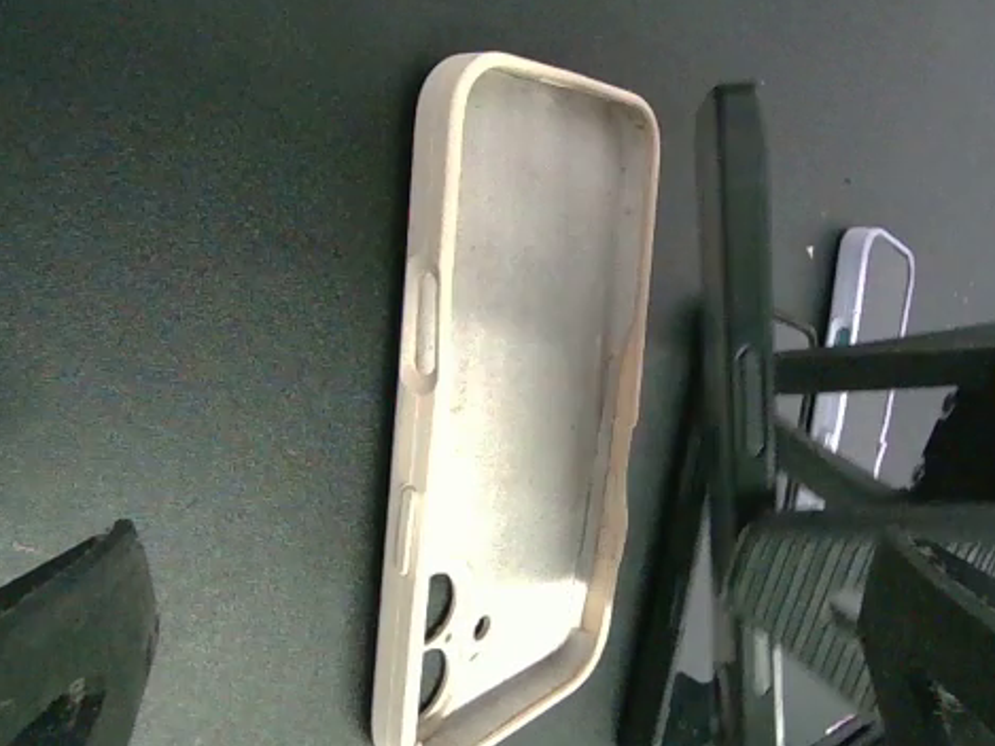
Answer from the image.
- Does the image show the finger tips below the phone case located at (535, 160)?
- Yes.
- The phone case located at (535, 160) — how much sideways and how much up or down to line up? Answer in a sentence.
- To aim the arm at the phone case located at (535, 160), jog it 0.2 inches right and 0.7 inches up.
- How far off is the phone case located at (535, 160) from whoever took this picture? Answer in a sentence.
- The phone case located at (535, 160) appears at a camera distance of 7.3 inches.
